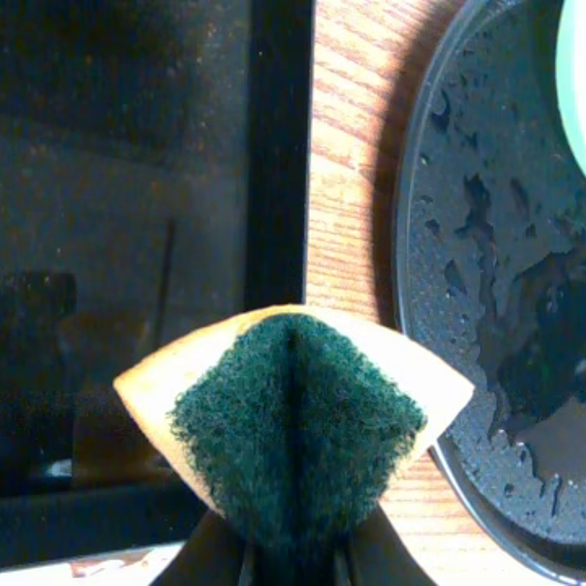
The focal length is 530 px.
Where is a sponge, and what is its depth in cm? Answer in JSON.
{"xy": [290, 404], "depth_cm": 7.3}
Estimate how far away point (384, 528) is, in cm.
6.7
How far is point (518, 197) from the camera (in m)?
0.277
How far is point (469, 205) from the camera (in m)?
0.261
